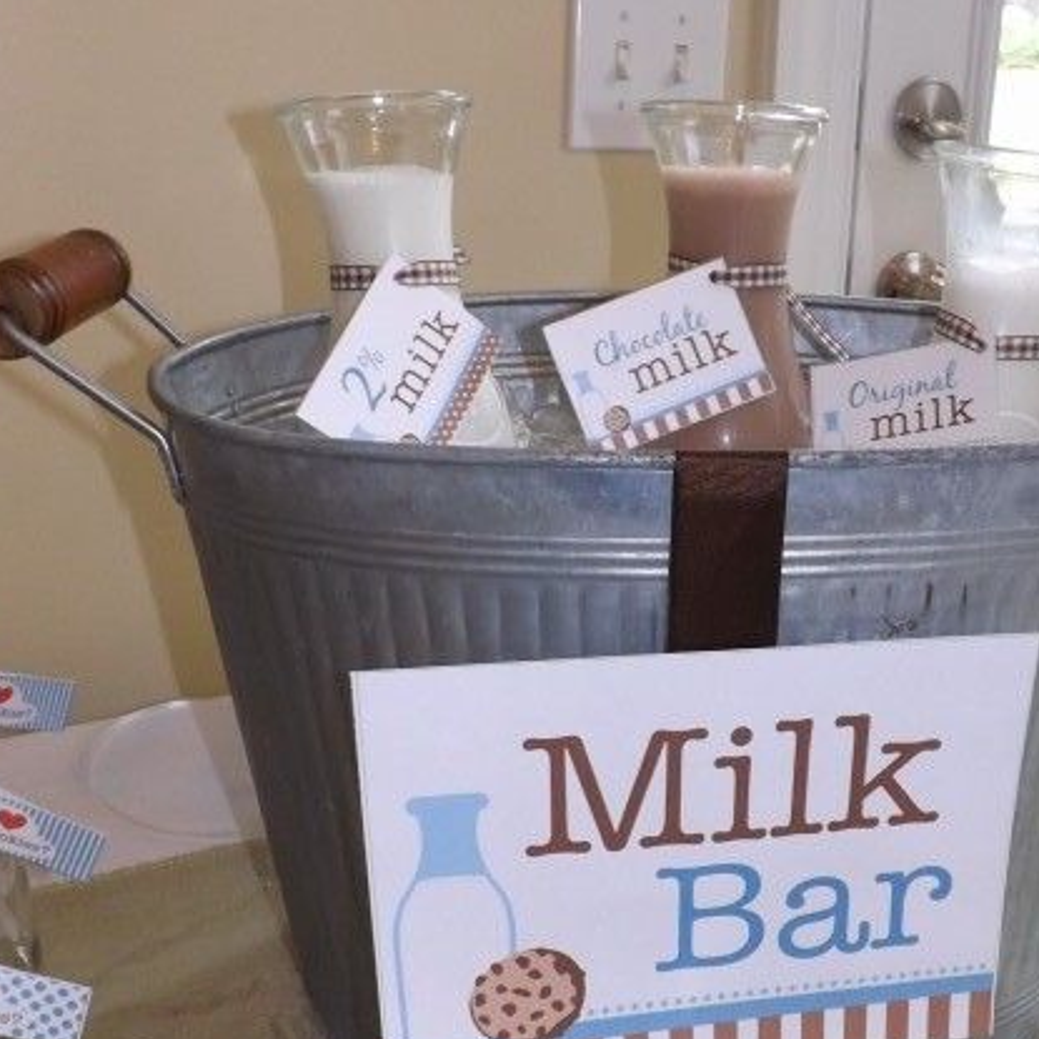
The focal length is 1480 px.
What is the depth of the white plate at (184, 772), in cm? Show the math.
Endpoints: (86, 776), (251, 777)
Physical size ≈ 8.8 cm
Size in the image = √((251 − 86)² + (777 − 776)²) = 165 px
Depth = focal length × physical size ÷ size in the image = 1480 × 8.8 ÷ 165 = 78.9 cm
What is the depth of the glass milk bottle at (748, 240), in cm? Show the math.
Endpoints: (735, 102), (735, 452)
Physical size ≈ 13.9 cm
Size in the image = 452 − 102 = 350 px
Depth = focal length × physical size ÷ size in the image = 1480 × 13.9 ÷ 350 = 58.8 cm
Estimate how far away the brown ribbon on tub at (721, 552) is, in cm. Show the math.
Endpoints: (732, 452), (722, 651)
Physical size ≈ 5.9 cm
Size in the image = √((732 − 722)² + (651 − 452)²) = 199 px
Depth = focal length × physical size ÷ size in the image = 1480 × 5.9 ÷ 199 = 43.9 cm
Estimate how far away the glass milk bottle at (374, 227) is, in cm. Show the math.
Endpoints: (405, 93), (459, 445)
Physical size ≈ 13.9 cm
Size in the image = √((459 − 405)² + (445 − 93)²) = 356 px
Depth = focal length × physical size ÷ size in the image = 1480 × 13.9 ÷ 356 = 57.8 cm
